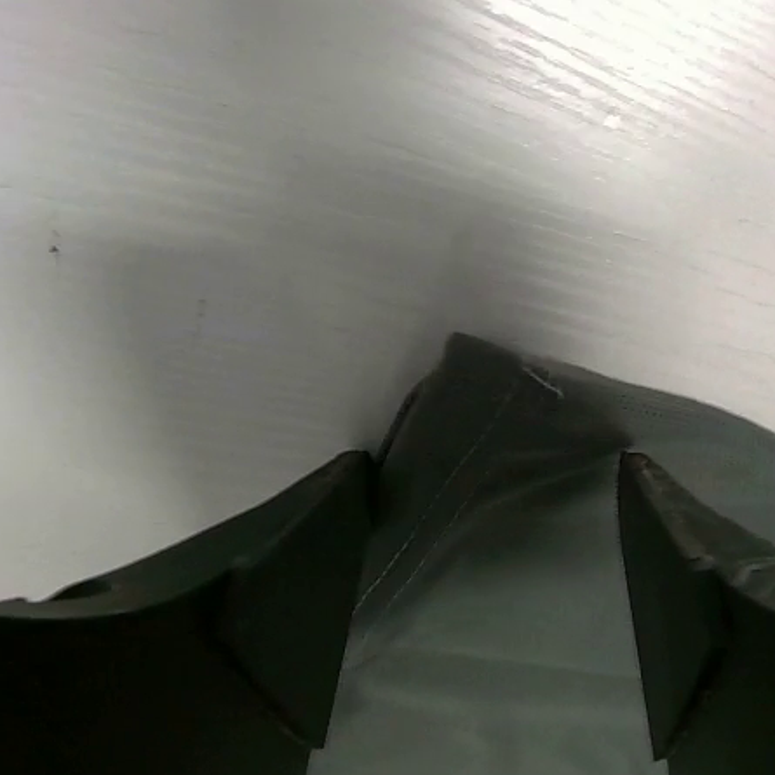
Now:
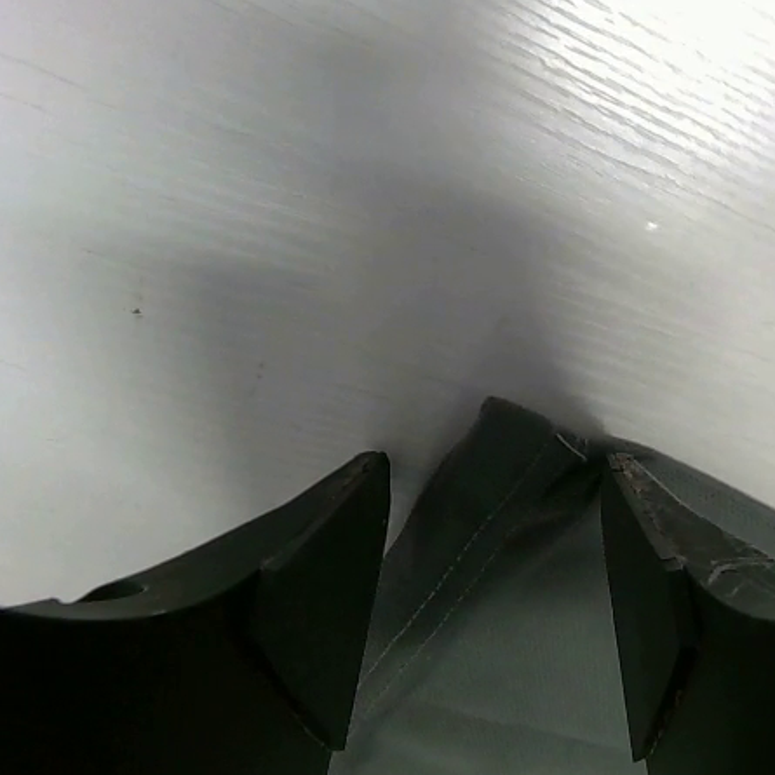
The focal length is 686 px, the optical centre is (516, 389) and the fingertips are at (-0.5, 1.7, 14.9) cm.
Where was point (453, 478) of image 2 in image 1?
[421, 423]
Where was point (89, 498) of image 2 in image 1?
[21, 466]
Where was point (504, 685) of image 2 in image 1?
[489, 622]
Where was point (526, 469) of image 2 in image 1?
[498, 409]
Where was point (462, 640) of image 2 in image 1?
[440, 583]
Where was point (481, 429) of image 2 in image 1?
[446, 369]
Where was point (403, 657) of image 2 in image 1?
[379, 605]
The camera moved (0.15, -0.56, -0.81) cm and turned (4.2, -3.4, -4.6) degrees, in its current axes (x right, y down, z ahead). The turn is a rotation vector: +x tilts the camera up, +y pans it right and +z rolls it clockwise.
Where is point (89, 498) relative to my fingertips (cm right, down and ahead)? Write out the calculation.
In image 1: (21, 466)
Lens distortion: small
With the camera's turn undone = (21, 466) rotated by (-4.2, 3.4, 4.6) degrees = (70, 476)
Shift in y = 476 - 498 = -22 px
Pixels from centre = 476 - 389 = 87 px
Depth = (focal length * move down - pixels from centre * move ahead) / shift = (686 * (-0.56) - 87 * (-0.81)) / (-22) = (-384.16 - (-70.47)) / (-22) = -313.69 / (-22) = 14.3 cm
Right of the camera = (x - centre x) * depth / focal length = (89 - 516) * 14.3 / 686 = -8.9 cm
Down from the camera = (y - centre y) * depth / focal length = (498 - 389) * 14.3 / 686 = 2.3 cm
From the fingertips = (right, down, depth) - fingertips = (-8.9, 2.3, 14.3) - (-0.5, 1.7, 14.9) = (-8.4, 0.6, -0.6) cm
If I closed now, would that point be between the fingertips? no
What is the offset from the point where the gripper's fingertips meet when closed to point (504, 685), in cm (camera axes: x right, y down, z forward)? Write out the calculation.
In image 1: (489, 622)
Lens distortion: small
With the camera's turn undone = (489, 622) rotated by (-4.2, 3.4, 4.6) degrees = (508, 678)
Shift in y = 678 - 685 = -7 px, too small to triangulate
Estimated depth: about 18.2 cm
Right of the camera = (x - centre x) * depth / focal length = (504 - 516) * 18.2 / 686 = -0.3 cm
Down from the camera = (y - centre y) * depth / focal length = (685 - 389) * 18.2 / 686 = 7.9 cm
From the fingertips = (right, down, depth) - fingertips = (-0.3, 7.9, 18.2) - (-0.5, 1.7, 14.9) = (0.2, 6.2, 3.3) cm
If I closed now, would that point be between the fingertips? no
